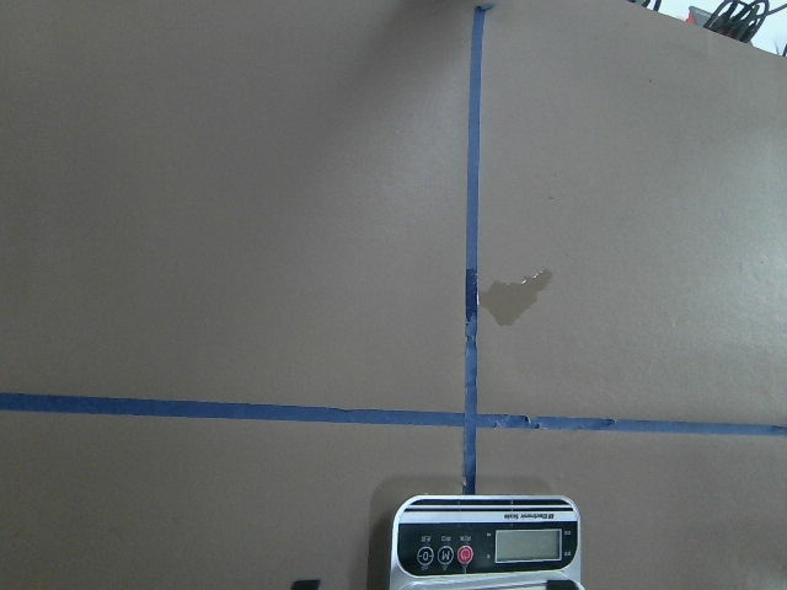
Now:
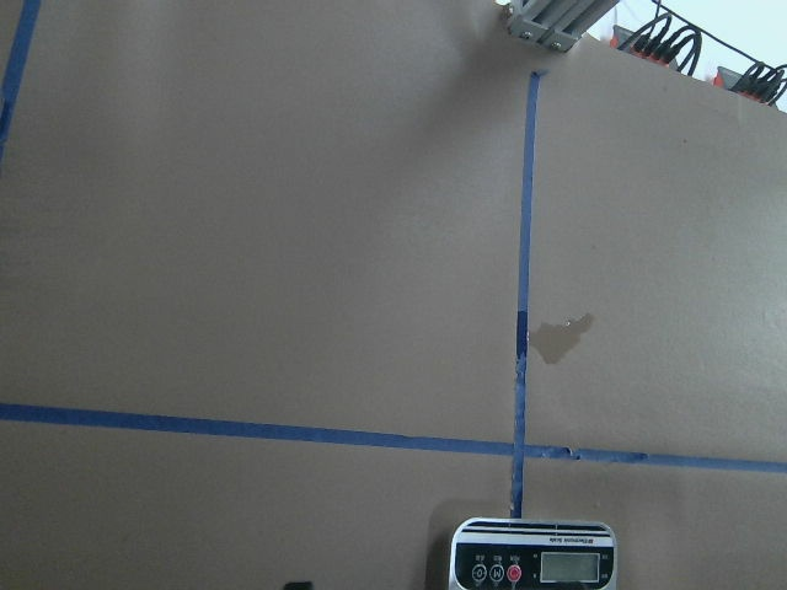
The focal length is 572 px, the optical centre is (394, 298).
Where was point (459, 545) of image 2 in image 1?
[401, 525]
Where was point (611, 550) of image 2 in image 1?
[575, 524]
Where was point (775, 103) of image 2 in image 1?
[750, 41]
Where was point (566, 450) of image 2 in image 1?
[523, 418]
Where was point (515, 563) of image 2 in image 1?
[466, 543]
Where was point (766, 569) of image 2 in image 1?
[748, 538]
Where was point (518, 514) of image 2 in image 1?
[471, 490]
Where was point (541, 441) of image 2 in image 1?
[496, 410]
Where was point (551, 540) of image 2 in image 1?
[506, 516]
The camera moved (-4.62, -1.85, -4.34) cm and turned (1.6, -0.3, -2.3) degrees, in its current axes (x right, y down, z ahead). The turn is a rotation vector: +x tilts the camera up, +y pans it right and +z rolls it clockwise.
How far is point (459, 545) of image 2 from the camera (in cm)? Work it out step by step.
Match in image 1: (401, 525)
Lens distortion: small
Corrected for the turn = (401, 525) rotated by (-1.6, 0.3, 2.3) degrees = (395, 544)
Parallax in x = 395 - 459 = -64 px
Pixels from centre = 395 - 394 = 1 px
Depth = (focal length × move right - pixels from centre × move ahead) / parallax = (572 × (-4.62) - 1 × (-4.34)) / (-64) = (-2642.64 - (-4.34)) / (-64) = -2638.3 / (-64) = 41.2 cm
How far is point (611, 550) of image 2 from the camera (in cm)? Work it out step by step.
Match in image 1: (575, 524)
Lens distortion: small
Corrected for the turn = (575, 524) rotated by (-1.6, 0.3, 2.3) degrees = (571, 550)
Parallax in x = 571 - 611 = -40 px
Pixels from centre = 571 - 394 = 177 px
Depth = (focal length × move right - pixels from centre × move ahead) / parallax = (572 × (-4.62) - 177 × (-4.34)) / (-40) = (-2642.64 - (-768.18)) / (-40) = -1874.46 / (-40) = 46.9 cm
